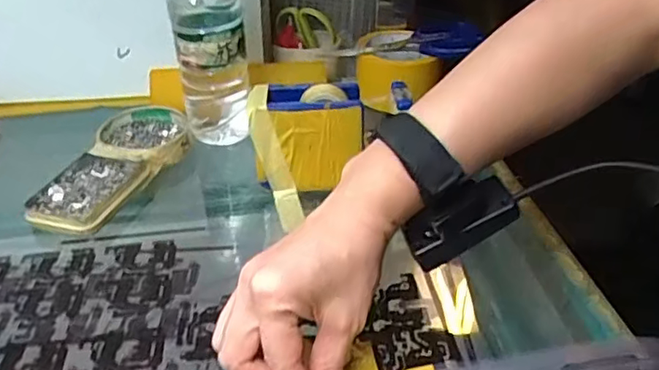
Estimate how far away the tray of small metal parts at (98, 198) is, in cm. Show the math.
Endpoints: (24, 217), (156, 166)
Physical size ~ 11.6 cm
Size in pixels = sqrt((156 - 24)**2 + (217 - 166)**2) = 142 px
Focal length ~ 570 px
Depth = focal length * physical size / size in pixels = 570 * 11.6 / 142 = 46.6 cm
